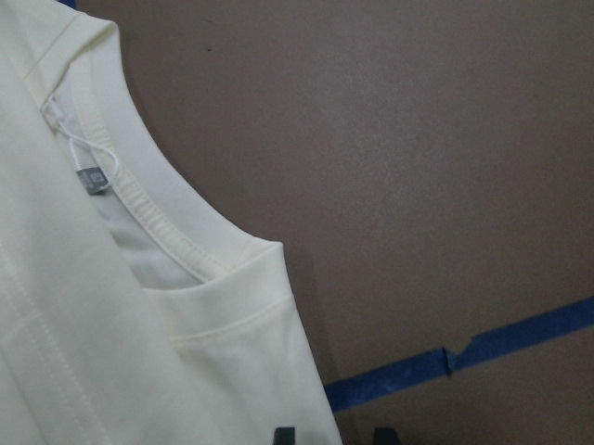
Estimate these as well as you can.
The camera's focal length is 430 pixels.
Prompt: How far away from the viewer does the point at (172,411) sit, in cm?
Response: 16.1 centimetres.

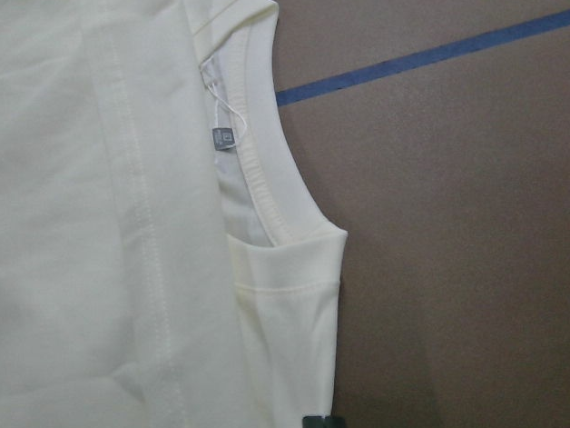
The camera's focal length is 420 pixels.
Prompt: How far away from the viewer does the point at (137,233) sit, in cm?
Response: 22.3 centimetres.

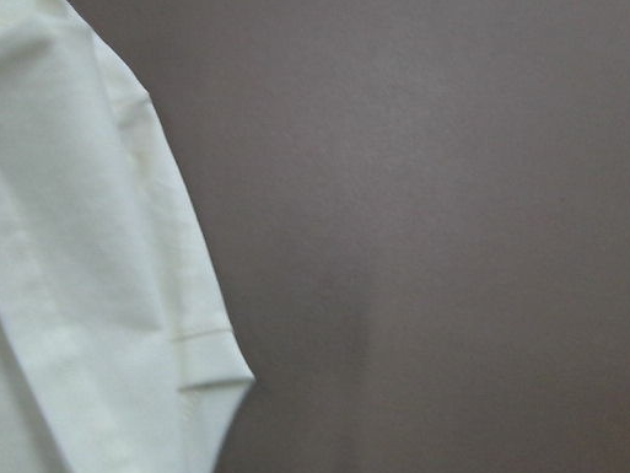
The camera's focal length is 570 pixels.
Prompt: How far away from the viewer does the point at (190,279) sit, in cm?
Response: 24.3 centimetres.

